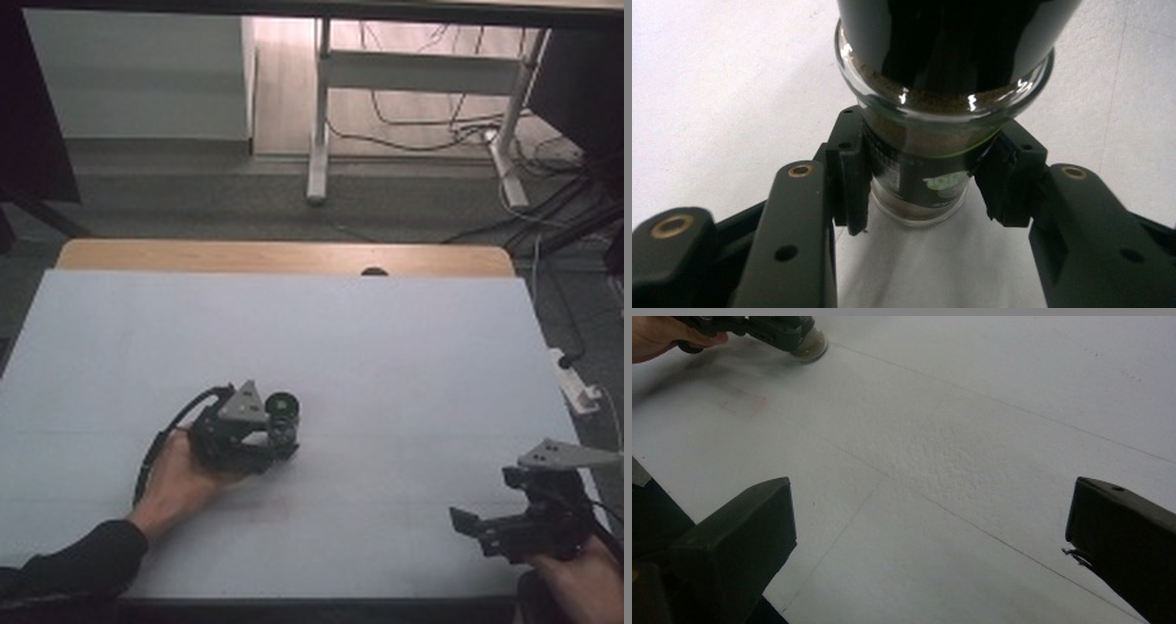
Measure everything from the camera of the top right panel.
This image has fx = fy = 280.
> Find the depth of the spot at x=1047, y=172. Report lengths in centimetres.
6.5cm
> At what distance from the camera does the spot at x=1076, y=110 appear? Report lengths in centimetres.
14.4cm
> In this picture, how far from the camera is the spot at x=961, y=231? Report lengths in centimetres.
11.5cm
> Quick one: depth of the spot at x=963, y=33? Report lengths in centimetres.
3.5cm
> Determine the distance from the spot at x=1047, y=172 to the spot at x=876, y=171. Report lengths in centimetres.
4.4cm
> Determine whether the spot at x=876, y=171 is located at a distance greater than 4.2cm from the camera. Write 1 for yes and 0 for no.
1
